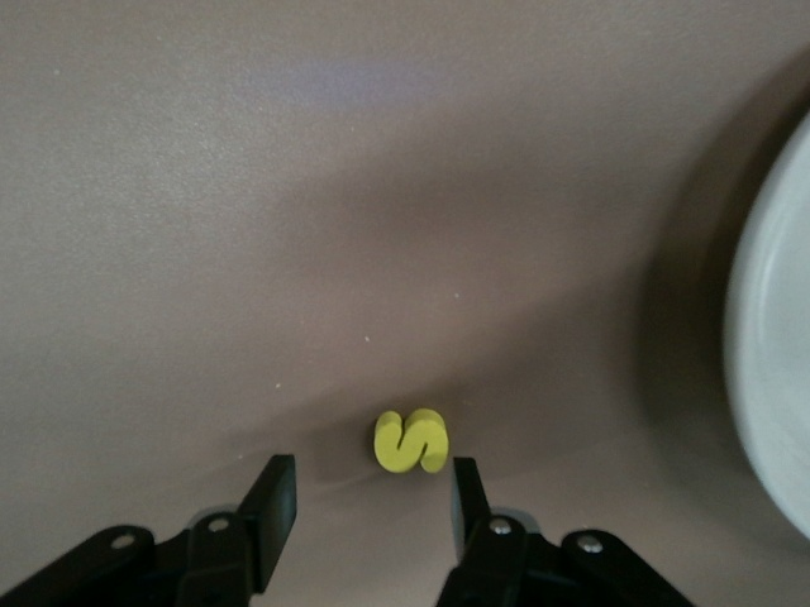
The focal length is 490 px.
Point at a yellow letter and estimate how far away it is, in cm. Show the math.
Position in the image: (423, 443)
Edge pixels: (375, 440), (448, 440)
Apparent size = 448 - 375 = 73 px
Physical size ≈ 2.4 cm
Distance from the camera = focal length * physical size / apparent size = 490 * 2.4 / 73 = 16.1 cm
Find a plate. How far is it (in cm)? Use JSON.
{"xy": [766, 344], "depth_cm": 15.7}
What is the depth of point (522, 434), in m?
0.171
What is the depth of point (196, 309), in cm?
15.7
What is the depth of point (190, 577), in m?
0.092
